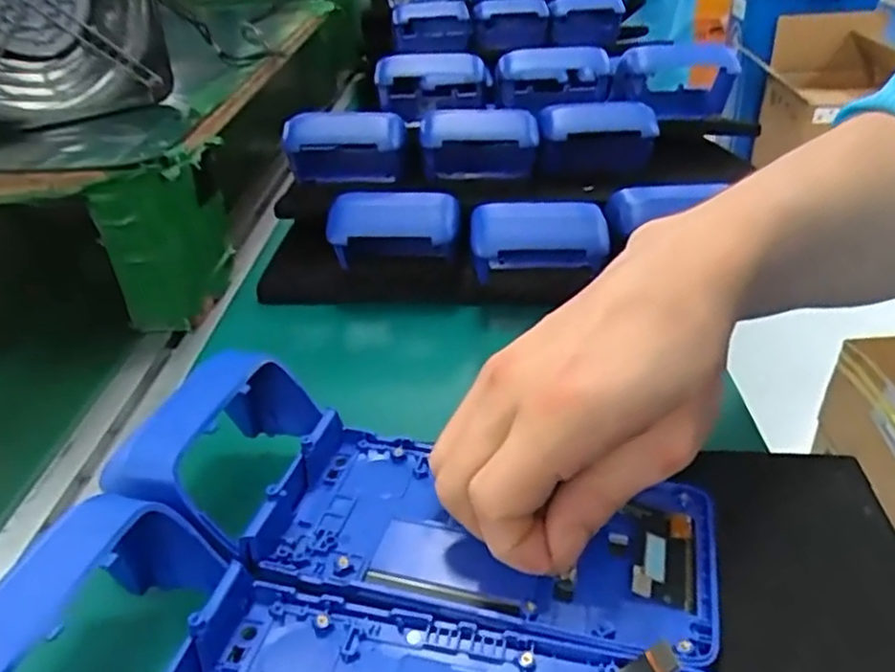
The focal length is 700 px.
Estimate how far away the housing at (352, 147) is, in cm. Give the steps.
Opposite edges: (282, 147), (406, 147)
Physical span: about 8.4 cm
Apparent span = 406 - 282 = 124 px
Distance = focal length * physical span / apparent span = 700 * 8.4 / 124 = 47.4 cm
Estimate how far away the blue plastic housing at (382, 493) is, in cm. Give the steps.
Opposite edges: (108, 461), (721, 645)
Physical span: about 24.6 cm
Apparent span = sqrt((721 - 108)^2 + (645 - 461)^2) = 640 px
Distance = focal length * physical span / apparent span = 700 * 24.6 / 640 = 26.9 cm
